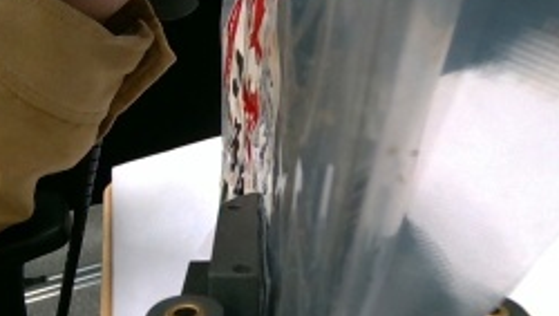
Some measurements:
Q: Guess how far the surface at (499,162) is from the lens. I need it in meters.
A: It's about 0.051 m away.
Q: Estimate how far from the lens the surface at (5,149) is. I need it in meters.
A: The depth is 0.290 m.
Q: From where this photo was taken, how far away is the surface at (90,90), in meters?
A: The surface at (90,90) sits about 0.282 m away.
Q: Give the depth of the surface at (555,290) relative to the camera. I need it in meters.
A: Close to 0.289 m.
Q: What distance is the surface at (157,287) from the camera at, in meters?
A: 0.343 m, roughly.
